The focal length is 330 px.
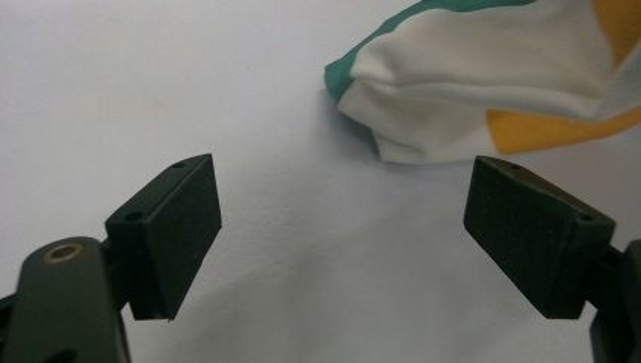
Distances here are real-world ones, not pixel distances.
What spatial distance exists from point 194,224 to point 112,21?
0.704 ft

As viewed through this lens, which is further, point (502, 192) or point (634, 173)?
point (634, 173)

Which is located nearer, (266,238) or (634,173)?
(266,238)

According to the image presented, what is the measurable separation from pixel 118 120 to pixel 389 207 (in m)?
0.153

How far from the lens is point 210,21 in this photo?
0.231 meters

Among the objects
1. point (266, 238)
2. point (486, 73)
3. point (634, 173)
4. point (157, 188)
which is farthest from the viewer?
point (634, 173)

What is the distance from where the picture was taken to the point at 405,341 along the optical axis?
0.128 m

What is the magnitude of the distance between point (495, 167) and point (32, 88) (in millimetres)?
242

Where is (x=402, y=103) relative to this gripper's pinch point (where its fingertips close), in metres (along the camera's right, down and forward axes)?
(0.032, -0.030, 0.039)

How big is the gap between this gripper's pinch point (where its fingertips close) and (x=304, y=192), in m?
0.056

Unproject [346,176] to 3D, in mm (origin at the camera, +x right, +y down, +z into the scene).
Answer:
(13, -3, 168)

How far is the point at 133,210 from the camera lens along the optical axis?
0.072 metres

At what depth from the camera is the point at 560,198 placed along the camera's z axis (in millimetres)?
77

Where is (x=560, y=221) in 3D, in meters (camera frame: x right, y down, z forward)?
(0.054, 0.009, 0.073)

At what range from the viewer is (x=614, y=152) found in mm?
188

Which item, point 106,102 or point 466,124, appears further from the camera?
point 106,102

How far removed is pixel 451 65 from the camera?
12.0 centimetres

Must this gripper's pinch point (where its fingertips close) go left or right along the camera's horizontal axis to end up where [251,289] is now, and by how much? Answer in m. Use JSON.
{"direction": "left", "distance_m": 0.033}

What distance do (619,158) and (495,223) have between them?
153 millimetres

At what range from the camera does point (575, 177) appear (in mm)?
175

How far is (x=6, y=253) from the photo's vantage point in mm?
139

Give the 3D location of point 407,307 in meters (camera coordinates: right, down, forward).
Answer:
(0.036, 0.052, 0.135)

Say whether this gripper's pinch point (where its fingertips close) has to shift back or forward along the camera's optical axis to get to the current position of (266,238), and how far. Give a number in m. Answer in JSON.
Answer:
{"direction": "forward", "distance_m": 0.040}

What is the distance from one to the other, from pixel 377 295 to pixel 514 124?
105 mm

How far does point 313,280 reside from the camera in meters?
0.139

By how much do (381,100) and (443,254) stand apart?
7.5cm

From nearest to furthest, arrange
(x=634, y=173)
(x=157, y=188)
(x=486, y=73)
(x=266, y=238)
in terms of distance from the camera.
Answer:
(x=157, y=188), (x=486, y=73), (x=266, y=238), (x=634, y=173)
